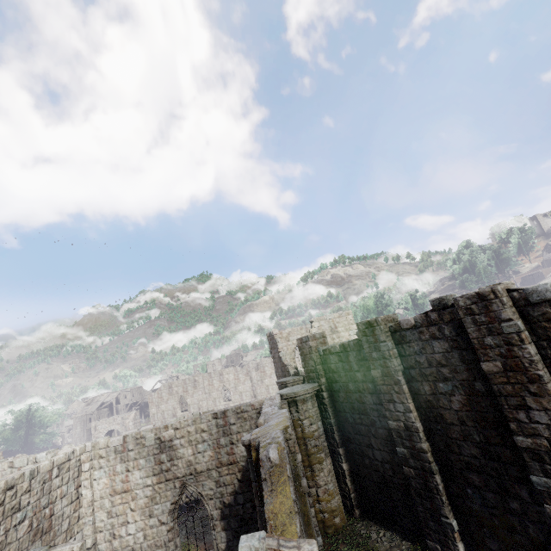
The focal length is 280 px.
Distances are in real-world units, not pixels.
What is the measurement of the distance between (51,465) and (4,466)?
4.48m

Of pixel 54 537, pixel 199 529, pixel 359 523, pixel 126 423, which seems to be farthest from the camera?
pixel 126 423

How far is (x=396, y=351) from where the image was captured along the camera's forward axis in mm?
11000

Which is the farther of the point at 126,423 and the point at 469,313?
the point at 126,423

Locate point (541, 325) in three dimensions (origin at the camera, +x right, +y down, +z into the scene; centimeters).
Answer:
(711, 133, 738)

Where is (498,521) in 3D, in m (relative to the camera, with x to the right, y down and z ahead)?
(6.80, 7.51, 8.42)

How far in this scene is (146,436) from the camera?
43.5 ft

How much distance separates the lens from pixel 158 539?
1223 centimetres

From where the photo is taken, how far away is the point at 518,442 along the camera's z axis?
298 inches

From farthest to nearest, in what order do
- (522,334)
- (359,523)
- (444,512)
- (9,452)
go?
(9,452), (359,523), (444,512), (522,334)

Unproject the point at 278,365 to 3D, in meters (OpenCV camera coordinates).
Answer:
(0.27, 8.20, 25.11)

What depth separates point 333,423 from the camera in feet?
45.9

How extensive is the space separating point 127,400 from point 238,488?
61.9 metres

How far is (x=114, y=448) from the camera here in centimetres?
1325

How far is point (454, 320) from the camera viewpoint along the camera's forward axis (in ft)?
30.1

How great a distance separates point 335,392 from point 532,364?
28.6 feet

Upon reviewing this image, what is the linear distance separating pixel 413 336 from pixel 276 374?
17534 millimetres

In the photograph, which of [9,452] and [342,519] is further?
[9,452]

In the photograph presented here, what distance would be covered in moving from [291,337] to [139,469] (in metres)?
16.8

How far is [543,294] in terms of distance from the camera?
23.9ft

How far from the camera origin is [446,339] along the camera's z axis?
9422 millimetres

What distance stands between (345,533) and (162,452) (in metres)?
9.04

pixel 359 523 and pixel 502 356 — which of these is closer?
pixel 502 356
